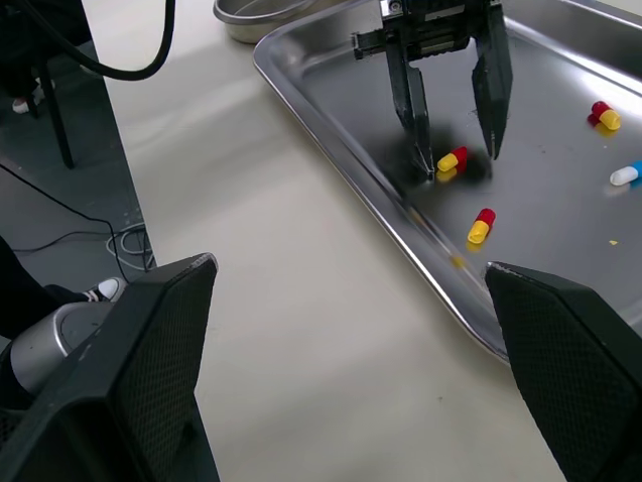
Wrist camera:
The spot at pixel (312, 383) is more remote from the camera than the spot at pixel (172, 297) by 7.7 cm.
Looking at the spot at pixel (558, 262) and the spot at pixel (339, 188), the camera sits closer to the spot at pixel (558, 262).
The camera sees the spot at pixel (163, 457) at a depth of 6.7 cm.
